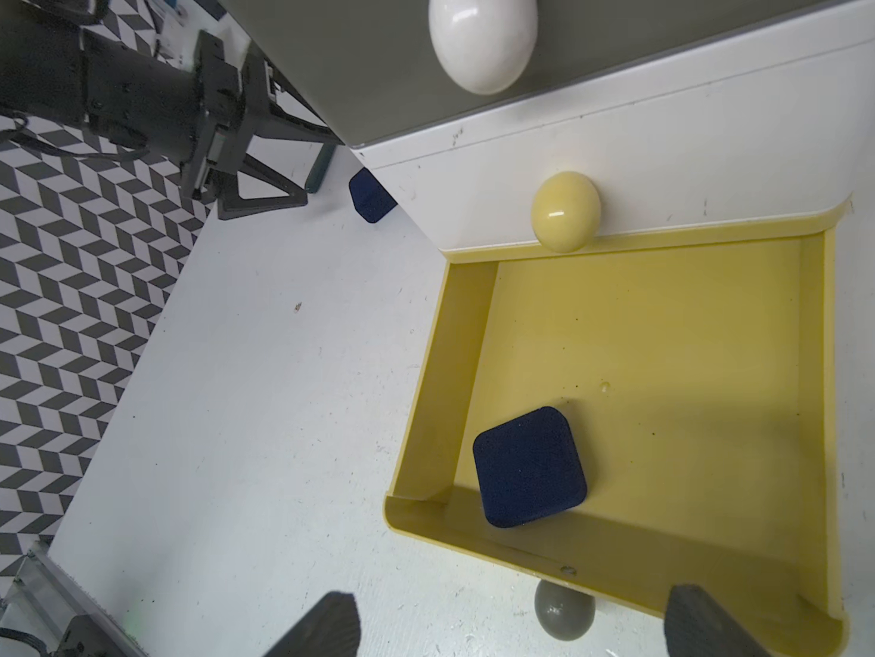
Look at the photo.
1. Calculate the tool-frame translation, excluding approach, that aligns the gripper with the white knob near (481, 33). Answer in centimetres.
Left: 0.7 centimetres, up: 11.5 centimetres
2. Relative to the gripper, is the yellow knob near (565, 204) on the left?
No
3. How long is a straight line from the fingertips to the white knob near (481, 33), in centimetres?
13.1 centimetres
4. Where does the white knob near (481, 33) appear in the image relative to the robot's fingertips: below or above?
Above
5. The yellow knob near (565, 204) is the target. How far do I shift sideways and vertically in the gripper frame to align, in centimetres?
Right: 2.5 centimetres, up: 7.4 centimetres
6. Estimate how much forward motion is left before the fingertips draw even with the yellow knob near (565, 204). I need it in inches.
4.1 inches
